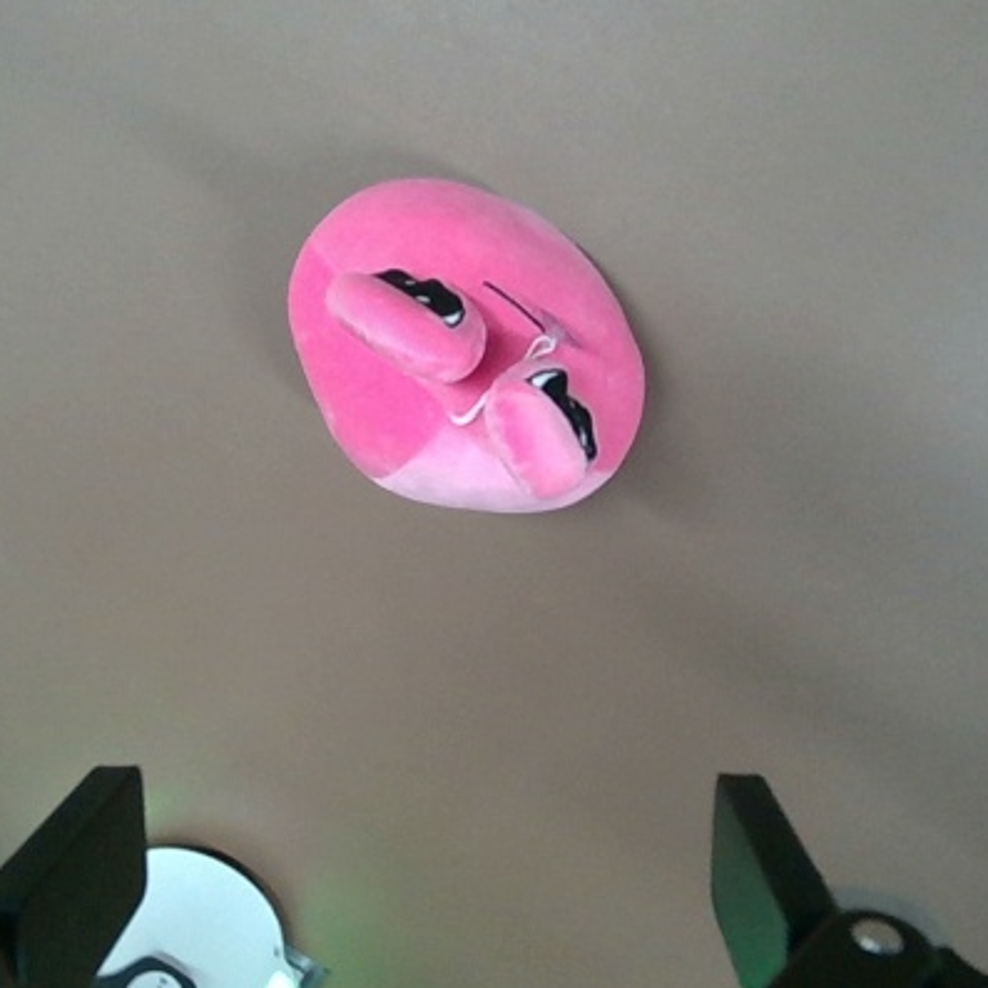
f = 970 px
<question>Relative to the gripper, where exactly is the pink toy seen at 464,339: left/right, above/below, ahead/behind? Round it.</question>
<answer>0 centimetres right, 9 centimetres up and 20 centimetres forward in the hand's frame.</answer>
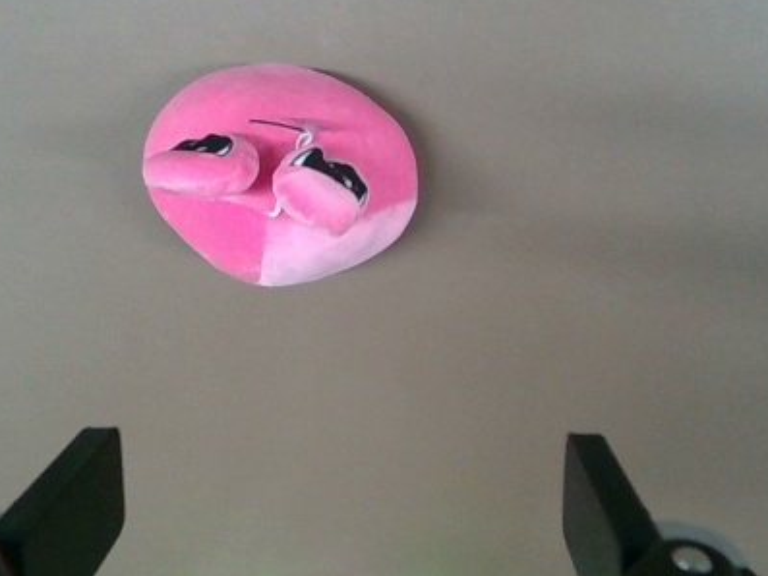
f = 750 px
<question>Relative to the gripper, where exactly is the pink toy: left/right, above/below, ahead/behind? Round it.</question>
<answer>5 centimetres left, 6 centimetres up and 25 centimetres forward in the hand's frame.</answer>
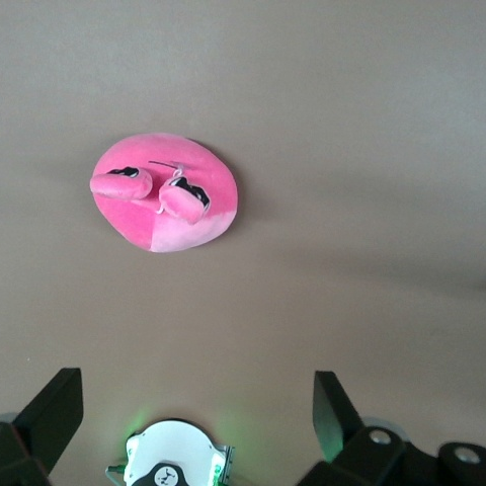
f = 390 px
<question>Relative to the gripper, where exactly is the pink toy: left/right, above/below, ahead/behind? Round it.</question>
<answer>5 centimetres left, 10 centimetres up and 24 centimetres forward in the hand's frame.</answer>
